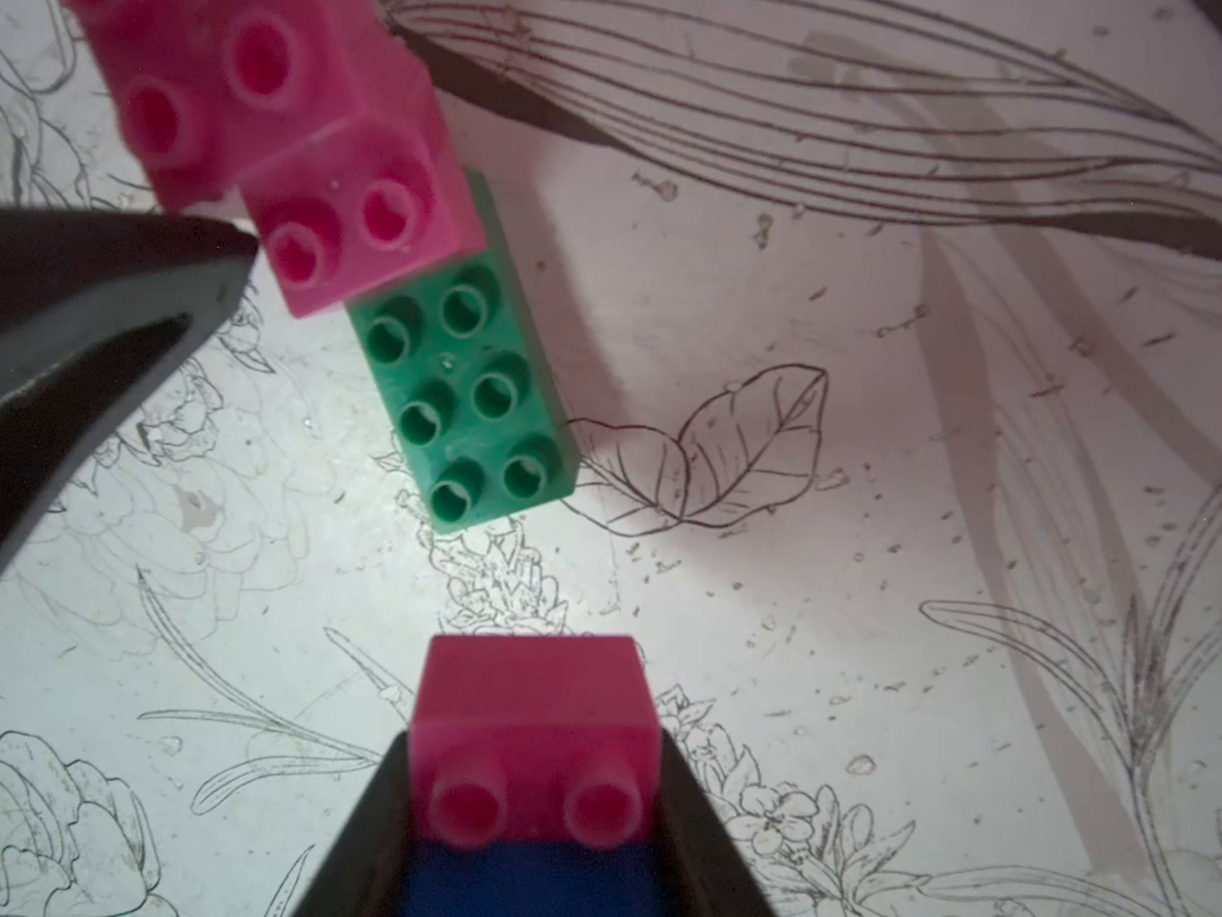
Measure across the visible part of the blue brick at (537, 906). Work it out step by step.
Actual span ≈ 3.0 cm
Opposite edges: (400, 906), (669, 906)
Span in pixels = 669 - 400 = 269 px
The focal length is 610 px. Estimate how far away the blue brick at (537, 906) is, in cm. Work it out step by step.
Distance from the camera = focal length × actual span / span in pixels = 610 × 3.0 / 269 = 6.8 cm
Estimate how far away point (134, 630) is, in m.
0.173
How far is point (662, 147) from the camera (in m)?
0.121
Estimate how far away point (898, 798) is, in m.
0.150
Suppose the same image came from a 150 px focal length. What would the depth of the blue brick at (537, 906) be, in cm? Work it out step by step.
Distance from the camera = focal length × actual span / span in pixels = 150 × 3.0 / 269 = 1.7 cm
